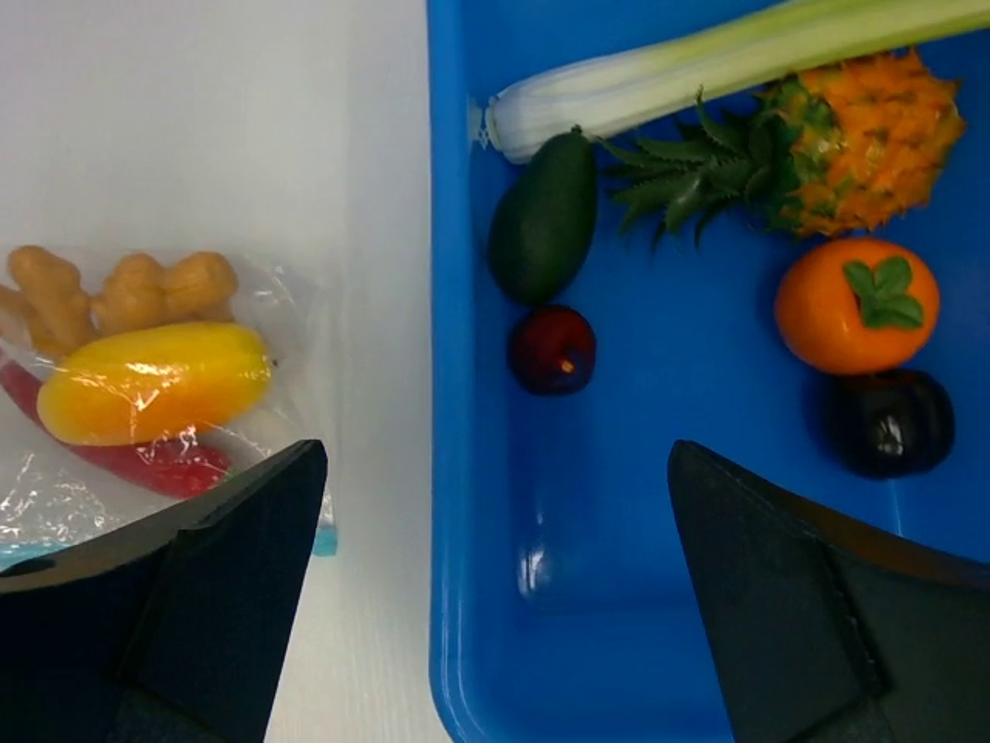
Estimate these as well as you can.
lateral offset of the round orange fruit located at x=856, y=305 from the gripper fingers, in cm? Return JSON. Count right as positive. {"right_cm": 19.6}
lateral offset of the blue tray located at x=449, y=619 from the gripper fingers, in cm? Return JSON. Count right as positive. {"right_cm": -1.8}
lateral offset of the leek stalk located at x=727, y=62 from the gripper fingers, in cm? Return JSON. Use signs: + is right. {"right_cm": 12.5}
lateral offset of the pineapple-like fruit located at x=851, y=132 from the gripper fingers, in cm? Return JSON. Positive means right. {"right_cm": 18.0}
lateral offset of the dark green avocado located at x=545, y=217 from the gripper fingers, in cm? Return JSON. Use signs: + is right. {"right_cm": 2.7}
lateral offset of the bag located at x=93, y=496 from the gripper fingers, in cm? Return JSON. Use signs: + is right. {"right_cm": -24.0}
